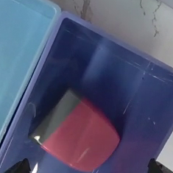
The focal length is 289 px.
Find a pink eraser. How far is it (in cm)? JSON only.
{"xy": [78, 135], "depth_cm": 18.7}
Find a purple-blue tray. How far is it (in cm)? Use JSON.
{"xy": [144, 98], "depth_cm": 19.1}
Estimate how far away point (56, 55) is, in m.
0.20
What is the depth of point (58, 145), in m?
0.19
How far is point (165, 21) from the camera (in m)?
0.20
